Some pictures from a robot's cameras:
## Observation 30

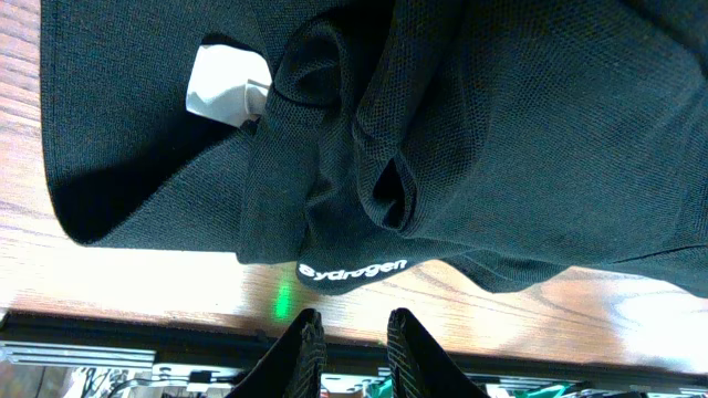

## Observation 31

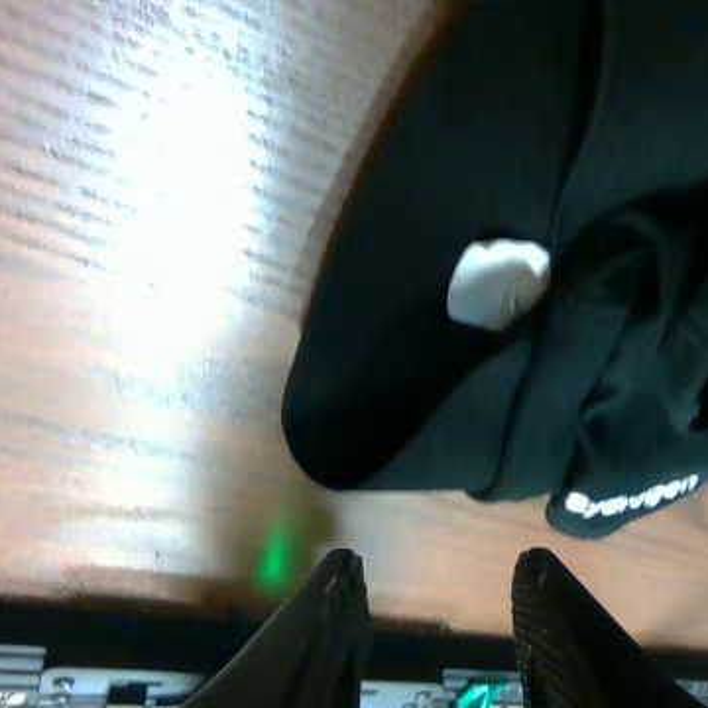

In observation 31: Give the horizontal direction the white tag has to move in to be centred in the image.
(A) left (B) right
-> (A)
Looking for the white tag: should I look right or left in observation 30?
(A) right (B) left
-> (B)
